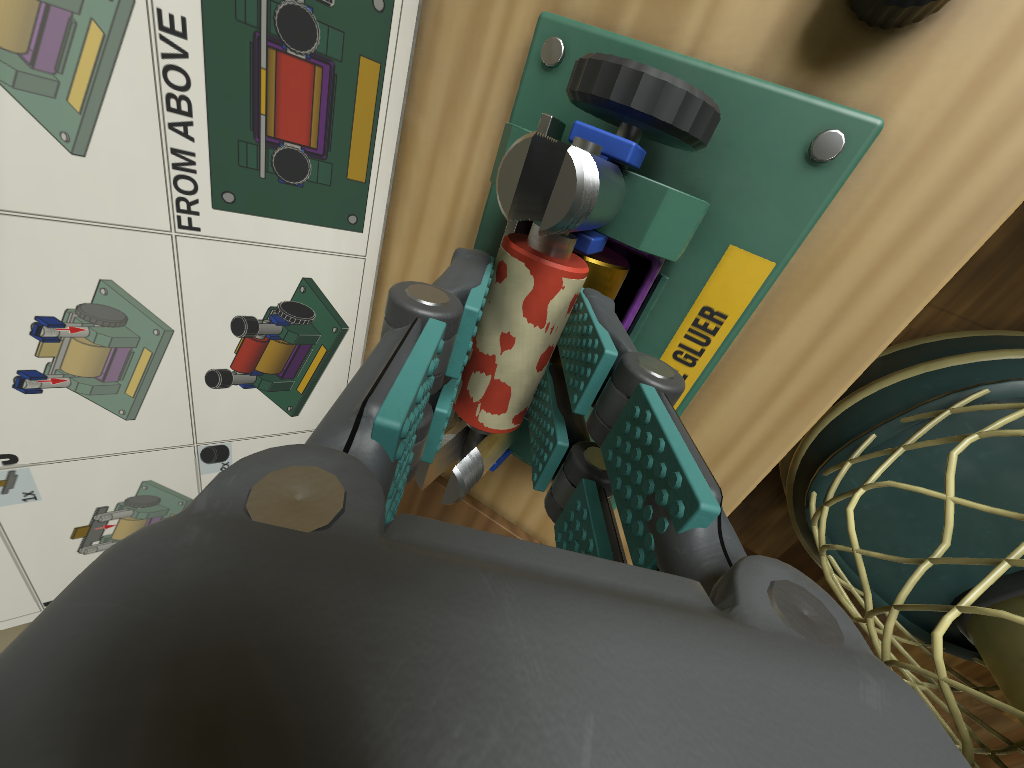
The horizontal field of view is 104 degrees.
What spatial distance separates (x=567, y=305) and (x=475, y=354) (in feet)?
0.112

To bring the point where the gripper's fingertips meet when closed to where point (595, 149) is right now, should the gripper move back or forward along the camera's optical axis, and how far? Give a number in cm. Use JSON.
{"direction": "back", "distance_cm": 2.3}

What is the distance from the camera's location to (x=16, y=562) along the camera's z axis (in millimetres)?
240

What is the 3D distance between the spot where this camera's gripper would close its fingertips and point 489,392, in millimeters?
14

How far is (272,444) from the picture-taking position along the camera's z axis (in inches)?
11.16

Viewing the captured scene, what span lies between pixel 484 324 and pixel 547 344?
21 mm

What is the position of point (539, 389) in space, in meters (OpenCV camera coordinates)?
(0.010, 0.002, 0.145)

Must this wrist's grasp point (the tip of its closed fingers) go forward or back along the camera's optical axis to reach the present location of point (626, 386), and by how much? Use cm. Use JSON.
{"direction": "back", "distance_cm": 3.9}

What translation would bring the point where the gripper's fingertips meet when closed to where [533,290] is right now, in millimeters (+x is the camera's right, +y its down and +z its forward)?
(6, -20, -13)

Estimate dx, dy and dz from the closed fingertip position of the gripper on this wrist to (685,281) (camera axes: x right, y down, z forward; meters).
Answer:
(0.073, -0.036, 0.040)

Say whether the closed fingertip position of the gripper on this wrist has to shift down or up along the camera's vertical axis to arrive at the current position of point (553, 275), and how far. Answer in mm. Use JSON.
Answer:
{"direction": "up", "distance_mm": 23}

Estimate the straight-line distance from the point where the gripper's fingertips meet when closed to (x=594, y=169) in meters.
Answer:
0.058

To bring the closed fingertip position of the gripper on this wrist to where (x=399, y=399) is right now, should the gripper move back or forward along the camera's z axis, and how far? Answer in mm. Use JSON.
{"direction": "back", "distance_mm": 73}

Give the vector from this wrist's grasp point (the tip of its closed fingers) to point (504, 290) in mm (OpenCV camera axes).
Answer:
(-2, -21, -10)

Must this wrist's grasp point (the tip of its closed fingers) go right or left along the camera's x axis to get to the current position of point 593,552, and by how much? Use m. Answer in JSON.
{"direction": "right", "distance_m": 0.017}

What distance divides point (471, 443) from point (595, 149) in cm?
10.8

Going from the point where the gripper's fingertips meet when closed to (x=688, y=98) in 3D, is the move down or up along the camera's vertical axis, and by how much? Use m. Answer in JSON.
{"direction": "up", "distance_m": 0.071}

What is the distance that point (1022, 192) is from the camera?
0.129 m

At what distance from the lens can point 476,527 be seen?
11.25 inches

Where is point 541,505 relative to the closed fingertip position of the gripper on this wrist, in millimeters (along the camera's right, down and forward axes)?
(19, 86, 134)
